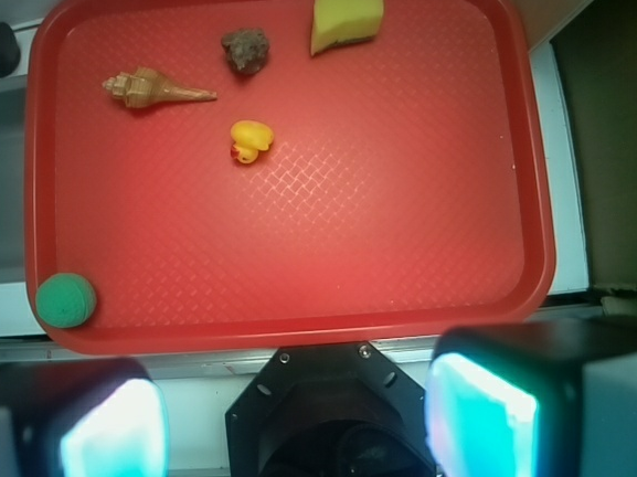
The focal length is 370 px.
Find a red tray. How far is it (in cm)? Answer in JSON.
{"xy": [518, 203], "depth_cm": 29.2}
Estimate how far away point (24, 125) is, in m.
0.272
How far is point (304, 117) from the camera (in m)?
0.290
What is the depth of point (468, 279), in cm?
28.6
